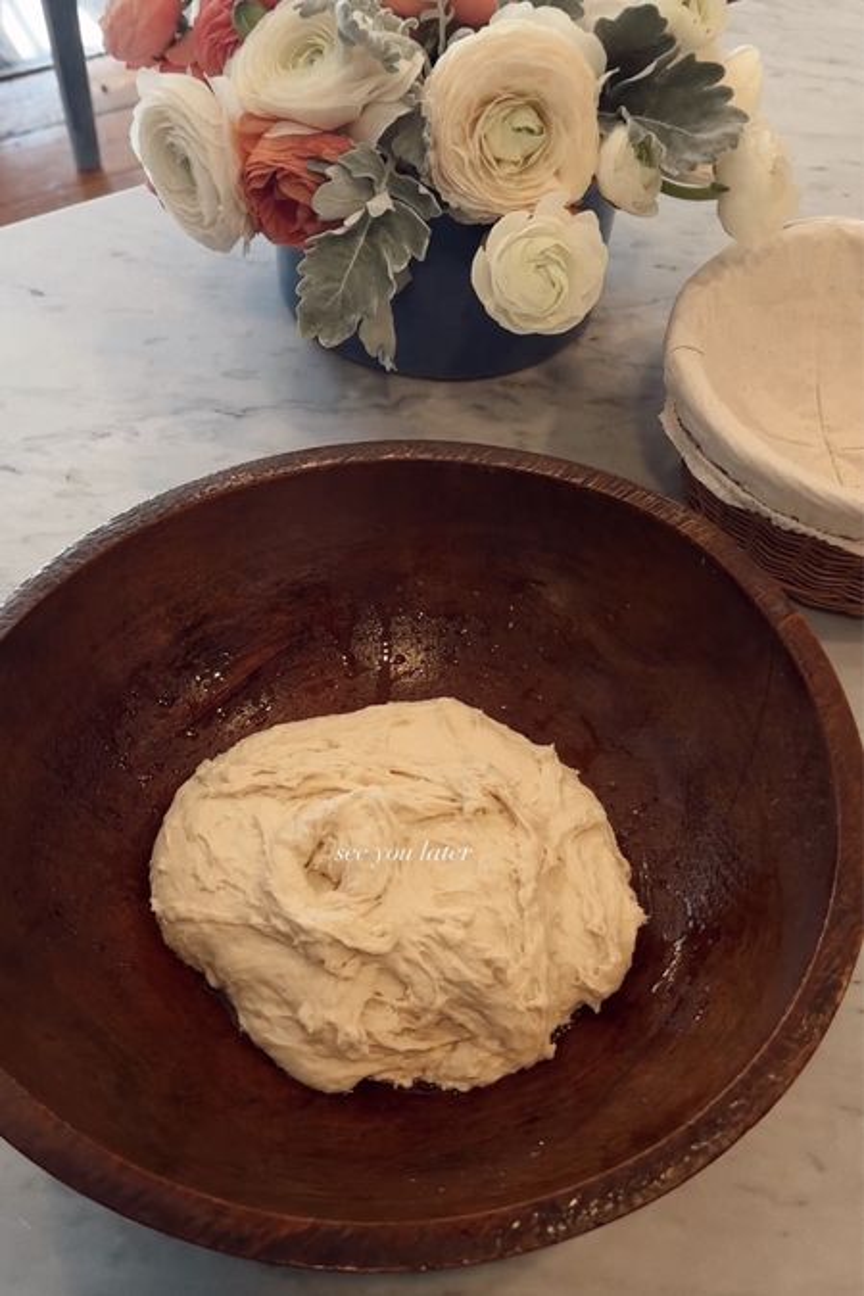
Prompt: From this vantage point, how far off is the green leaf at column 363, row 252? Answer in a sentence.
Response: Along the camera's viewing axis, the green leaf at column 363, row 252 is 926 mm out.

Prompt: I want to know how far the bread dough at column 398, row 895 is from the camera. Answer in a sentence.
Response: The z-distance from the camera to the bread dough at column 398, row 895 is 820 mm.

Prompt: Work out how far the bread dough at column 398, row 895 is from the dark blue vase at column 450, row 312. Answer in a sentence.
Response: The segment joining the bread dough at column 398, row 895 and the dark blue vase at column 450, row 312 has a length of 368 mm.

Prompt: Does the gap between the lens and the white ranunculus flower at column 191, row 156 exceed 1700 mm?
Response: No.

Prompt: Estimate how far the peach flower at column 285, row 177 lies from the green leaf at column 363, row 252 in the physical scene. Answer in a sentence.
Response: The distance from the green leaf at column 363, row 252 to the peach flower at column 285, row 177 is 56 mm.

